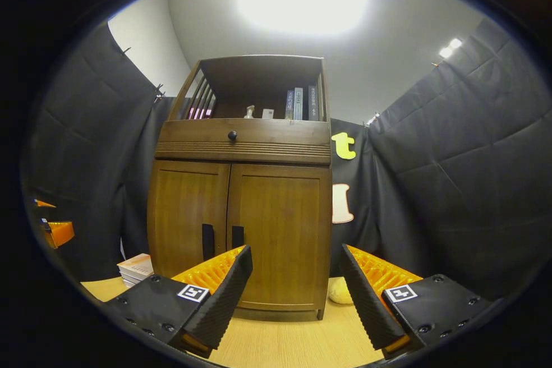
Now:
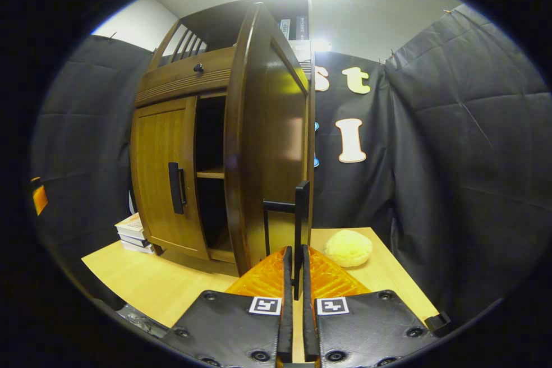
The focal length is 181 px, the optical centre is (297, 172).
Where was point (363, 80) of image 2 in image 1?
[350, 145]
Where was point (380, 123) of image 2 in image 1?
[365, 186]
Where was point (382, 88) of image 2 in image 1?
[365, 152]
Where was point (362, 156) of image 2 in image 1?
[350, 217]
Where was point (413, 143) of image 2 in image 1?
[395, 201]
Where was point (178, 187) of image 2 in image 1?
[211, 246]
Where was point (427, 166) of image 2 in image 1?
[409, 220]
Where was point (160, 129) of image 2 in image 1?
[187, 188]
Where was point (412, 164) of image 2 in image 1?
[394, 219]
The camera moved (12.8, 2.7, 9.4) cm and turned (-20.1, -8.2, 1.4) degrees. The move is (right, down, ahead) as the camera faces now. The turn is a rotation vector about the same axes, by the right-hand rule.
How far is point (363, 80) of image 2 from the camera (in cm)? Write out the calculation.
In image 1: (350, 145)
Lens distortion: too large to triangulate
Depth by eye: about 108.9 cm
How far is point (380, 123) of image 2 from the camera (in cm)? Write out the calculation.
In image 1: (365, 186)
Lens distortion: too large to triangulate
Depth by eye: about 108.4 cm
